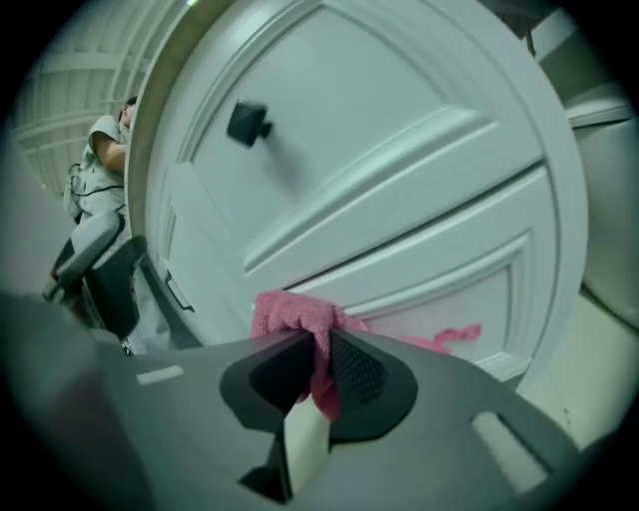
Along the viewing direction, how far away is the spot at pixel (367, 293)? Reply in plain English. Relative to the camera, the spot at pixel (367, 293) sits at a depth of 4.1 inches.
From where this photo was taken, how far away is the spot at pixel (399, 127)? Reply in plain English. The camera sees the spot at pixel (399, 127) at a depth of 2.5 inches.
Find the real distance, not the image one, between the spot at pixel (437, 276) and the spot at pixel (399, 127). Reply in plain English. The spot at pixel (437, 276) and the spot at pixel (399, 127) sit about 3.6 inches from each other.
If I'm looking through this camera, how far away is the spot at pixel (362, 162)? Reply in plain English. From the lens, the spot at pixel (362, 162) is about 3.0 inches away.
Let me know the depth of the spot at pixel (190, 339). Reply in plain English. The camera sees the spot at pixel (190, 339) at a depth of 20.3 inches.
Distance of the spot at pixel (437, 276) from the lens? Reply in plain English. The distance from the camera to the spot at pixel (437, 276) is 3.2 inches.
